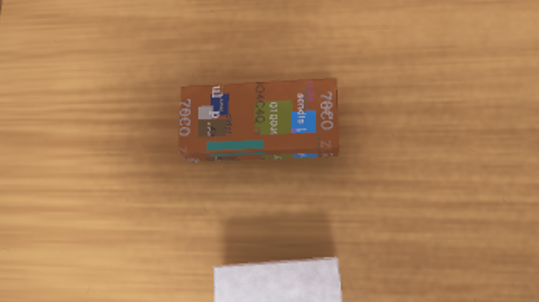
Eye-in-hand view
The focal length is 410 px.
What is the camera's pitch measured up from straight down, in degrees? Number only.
16
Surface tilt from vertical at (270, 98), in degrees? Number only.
90
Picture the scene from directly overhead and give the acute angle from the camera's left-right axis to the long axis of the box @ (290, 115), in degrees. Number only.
0
